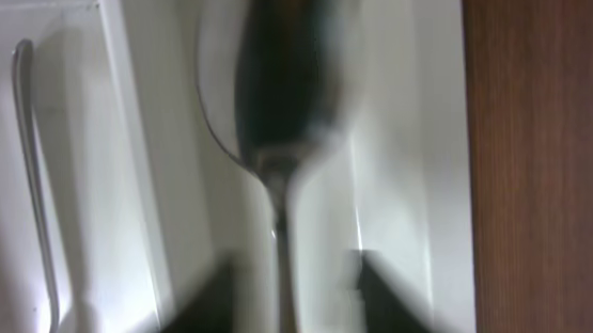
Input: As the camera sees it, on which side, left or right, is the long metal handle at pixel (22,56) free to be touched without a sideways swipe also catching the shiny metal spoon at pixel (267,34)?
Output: Left
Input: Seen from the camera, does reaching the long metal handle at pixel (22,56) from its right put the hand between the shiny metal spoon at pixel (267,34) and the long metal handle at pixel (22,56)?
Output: Yes
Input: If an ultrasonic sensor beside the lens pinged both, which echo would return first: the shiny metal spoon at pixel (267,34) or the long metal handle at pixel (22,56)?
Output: The shiny metal spoon
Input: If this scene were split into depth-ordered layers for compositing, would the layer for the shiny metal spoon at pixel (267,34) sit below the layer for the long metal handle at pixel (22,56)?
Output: No
